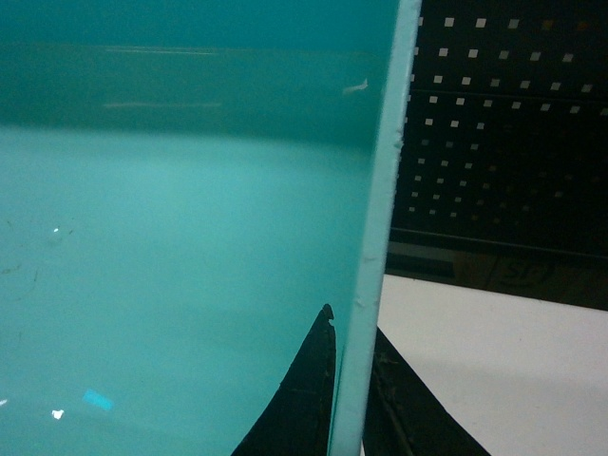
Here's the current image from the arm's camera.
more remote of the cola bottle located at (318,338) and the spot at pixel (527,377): Can't see any cola bottle.
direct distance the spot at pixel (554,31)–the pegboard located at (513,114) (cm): 11.7
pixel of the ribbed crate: Can't see any ribbed crate.
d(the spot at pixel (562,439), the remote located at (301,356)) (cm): Not found.
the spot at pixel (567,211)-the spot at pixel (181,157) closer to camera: spot at pixel (181,157)
